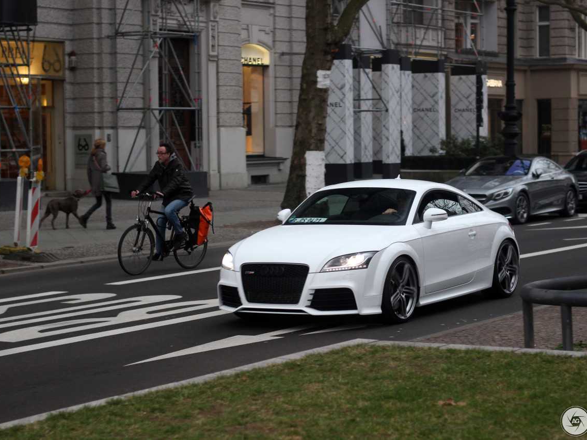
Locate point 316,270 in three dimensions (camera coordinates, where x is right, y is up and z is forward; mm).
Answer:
(210, -452, 8412)

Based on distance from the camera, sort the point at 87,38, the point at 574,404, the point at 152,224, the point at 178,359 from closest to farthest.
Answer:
the point at 574,404 < the point at 178,359 < the point at 152,224 < the point at 87,38

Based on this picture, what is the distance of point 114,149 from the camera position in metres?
26.7

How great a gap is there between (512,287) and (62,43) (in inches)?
752

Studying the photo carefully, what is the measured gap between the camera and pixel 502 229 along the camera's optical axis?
10561 mm

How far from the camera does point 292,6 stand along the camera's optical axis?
33348mm

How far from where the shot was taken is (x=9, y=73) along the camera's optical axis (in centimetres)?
2486

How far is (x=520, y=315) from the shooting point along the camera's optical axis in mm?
8915

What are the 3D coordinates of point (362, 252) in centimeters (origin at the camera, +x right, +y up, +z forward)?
(64, -30, 855)

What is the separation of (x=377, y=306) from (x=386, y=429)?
147 inches

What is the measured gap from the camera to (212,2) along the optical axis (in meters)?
29.1

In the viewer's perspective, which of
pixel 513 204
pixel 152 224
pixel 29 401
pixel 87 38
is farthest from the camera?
pixel 87 38

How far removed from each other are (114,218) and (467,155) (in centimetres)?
1388

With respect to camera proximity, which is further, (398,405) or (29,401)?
(29,401)

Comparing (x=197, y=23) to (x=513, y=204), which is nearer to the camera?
(x=513, y=204)

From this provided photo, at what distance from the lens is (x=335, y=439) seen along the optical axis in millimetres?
4736

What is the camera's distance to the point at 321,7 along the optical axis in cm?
1859

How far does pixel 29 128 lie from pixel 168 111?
5.03 metres

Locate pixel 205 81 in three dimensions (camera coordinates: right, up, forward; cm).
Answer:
(-276, 436, 2932)

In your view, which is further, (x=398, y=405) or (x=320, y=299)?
(x=320, y=299)

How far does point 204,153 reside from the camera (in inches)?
1167

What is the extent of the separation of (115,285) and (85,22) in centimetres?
1595

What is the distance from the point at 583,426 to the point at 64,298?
7.58 m
